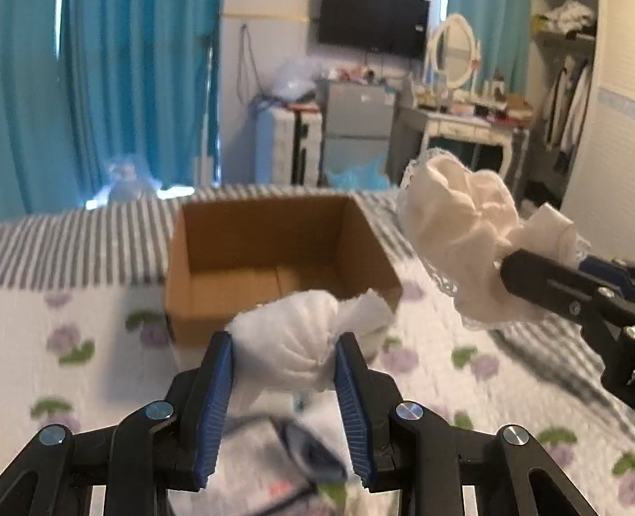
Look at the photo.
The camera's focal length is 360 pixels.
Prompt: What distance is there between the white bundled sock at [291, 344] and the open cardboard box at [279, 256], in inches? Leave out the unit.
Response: 14.9

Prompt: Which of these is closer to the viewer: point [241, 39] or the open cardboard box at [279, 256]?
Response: open cardboard box at [279, 256]

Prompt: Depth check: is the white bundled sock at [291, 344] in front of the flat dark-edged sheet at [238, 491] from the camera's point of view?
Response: Yep

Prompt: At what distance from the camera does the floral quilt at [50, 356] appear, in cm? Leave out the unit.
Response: 31.8

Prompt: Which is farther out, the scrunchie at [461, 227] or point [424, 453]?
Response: scrunchie at [461, 227]

